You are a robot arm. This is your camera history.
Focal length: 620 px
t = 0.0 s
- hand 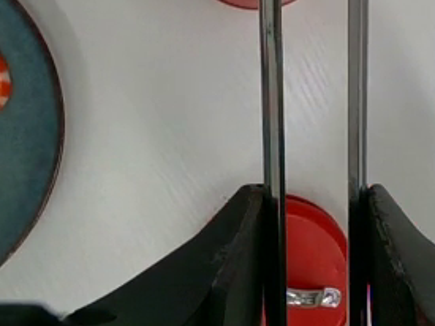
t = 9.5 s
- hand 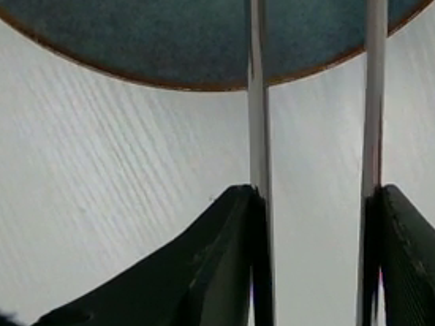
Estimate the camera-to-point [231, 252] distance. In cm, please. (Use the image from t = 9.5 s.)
The camera is 11.2 centimetres from point [231, 252].

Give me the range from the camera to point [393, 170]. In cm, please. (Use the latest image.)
24.3 centimetres, roughly.

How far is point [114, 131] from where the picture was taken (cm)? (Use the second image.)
Maybe 25.5 centimetres.

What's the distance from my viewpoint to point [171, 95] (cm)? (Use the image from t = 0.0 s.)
Around 39.1 centimetres.

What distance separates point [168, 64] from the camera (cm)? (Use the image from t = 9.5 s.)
The camera is 21.8 centimetres from point [168, 64].

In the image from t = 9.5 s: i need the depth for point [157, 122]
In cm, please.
Depth: 25.1 centimetres.

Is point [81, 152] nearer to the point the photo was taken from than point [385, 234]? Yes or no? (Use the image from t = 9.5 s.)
no

